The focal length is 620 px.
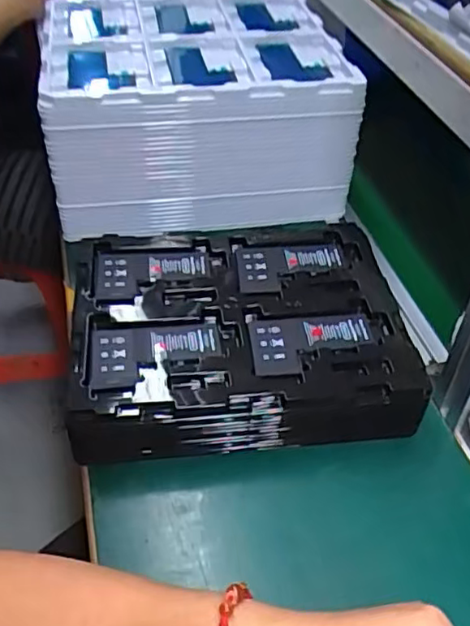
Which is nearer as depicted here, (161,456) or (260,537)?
(260,537)

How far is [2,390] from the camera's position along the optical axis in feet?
4.422

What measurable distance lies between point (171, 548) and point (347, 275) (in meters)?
0.285

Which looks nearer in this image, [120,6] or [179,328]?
[179,328]

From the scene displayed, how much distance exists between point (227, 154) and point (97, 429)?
328 millimetres

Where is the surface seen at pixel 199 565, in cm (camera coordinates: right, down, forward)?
(-2.5, 17.6, 42.9)

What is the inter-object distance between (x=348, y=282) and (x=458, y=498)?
0.205 meters

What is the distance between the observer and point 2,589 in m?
0.362

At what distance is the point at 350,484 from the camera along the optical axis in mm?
469

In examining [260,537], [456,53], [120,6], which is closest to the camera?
[260,537]

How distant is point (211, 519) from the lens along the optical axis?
0.455m

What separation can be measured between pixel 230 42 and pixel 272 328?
1.242 ft

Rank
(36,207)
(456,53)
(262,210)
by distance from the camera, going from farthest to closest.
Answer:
(36,207) → (262,210) → (456,53)

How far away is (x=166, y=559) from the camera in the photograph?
432mm

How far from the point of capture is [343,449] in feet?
1.633

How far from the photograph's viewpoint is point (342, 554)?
0.428 metres

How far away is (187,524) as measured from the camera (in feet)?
1.475

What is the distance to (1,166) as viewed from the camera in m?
1.021

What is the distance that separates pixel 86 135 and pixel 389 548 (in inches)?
18.17

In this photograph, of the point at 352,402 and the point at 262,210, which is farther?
the point at 262,210

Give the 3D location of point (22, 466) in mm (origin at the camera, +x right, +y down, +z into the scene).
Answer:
(-476, 343, 1389)

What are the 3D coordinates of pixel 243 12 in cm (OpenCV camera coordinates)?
(1.0, -37.7, 79.3)

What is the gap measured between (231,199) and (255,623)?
46.8 cm
